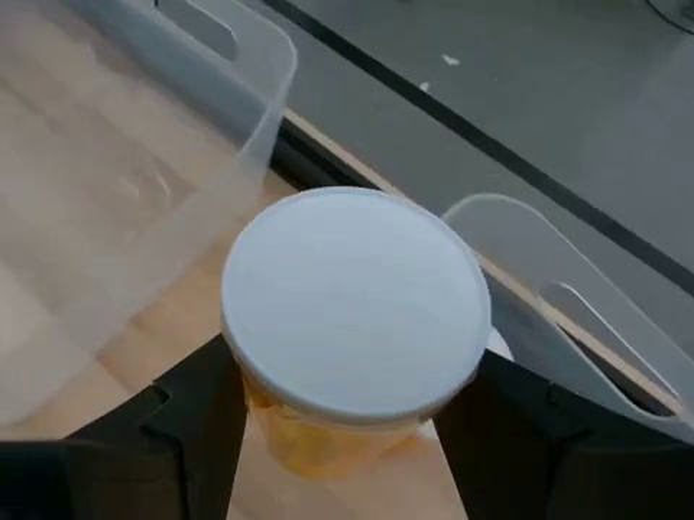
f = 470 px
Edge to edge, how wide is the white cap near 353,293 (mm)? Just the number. 45
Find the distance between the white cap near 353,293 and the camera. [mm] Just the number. 79
